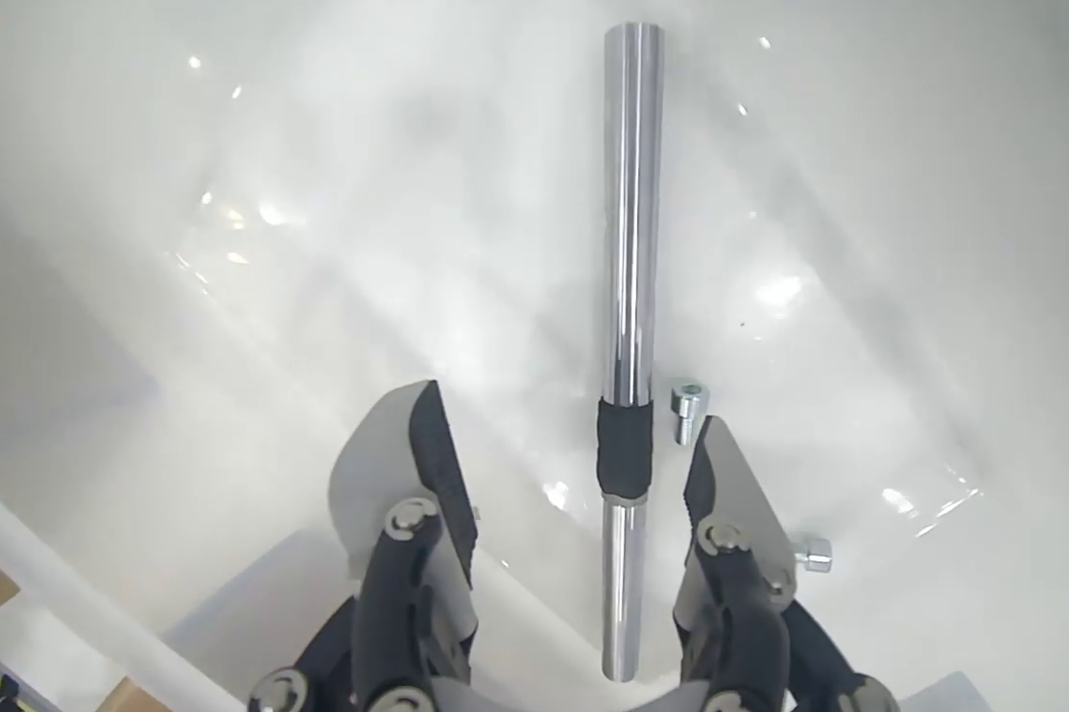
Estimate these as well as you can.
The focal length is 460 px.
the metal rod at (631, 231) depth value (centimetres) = 13
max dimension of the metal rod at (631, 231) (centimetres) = 22
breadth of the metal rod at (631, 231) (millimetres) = 15
